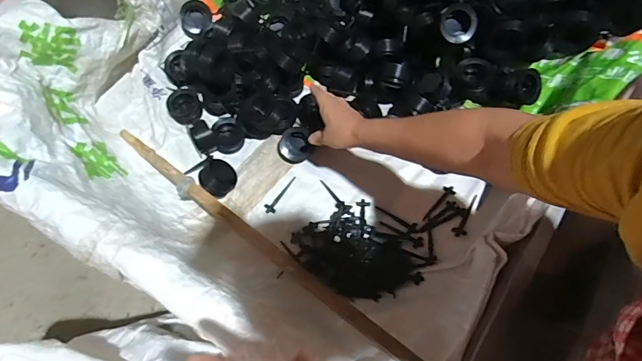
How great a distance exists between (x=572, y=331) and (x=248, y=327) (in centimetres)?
56.8

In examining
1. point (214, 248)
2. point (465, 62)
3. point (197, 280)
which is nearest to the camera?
point (197, 280)

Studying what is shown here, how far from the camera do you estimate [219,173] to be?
2.112 ft

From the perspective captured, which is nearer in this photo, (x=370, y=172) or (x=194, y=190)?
(x=194, y=190)

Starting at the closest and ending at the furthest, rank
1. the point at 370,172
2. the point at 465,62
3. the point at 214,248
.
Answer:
1. the point at 214,248
2. the point at 465,62
3. the point at 370,172

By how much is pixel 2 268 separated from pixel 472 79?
89.5 centimetres

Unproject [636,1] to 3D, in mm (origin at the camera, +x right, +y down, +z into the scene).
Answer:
(475, -270, 580)

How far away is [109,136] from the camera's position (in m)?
0.689

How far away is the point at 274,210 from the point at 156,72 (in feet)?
1.149

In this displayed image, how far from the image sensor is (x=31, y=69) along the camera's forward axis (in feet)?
2.003

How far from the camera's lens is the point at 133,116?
0.716m

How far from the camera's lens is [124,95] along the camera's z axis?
2.380ft

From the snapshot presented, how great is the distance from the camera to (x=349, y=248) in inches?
25.05

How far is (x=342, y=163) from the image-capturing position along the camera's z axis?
725mm

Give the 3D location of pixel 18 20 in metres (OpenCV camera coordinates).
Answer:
(-0.446, -0.237, 0.576)

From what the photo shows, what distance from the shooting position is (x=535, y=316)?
69.1 centimetres

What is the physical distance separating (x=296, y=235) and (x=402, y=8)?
1.394 feet

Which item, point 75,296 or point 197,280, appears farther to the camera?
point 75,296

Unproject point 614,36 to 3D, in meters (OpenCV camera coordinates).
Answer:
(0.461, -0.226, 0.605)

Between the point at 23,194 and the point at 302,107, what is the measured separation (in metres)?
0.431

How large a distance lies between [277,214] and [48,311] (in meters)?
0.435

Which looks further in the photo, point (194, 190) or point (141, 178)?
point (141, 178)

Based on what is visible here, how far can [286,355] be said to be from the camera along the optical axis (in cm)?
44.0
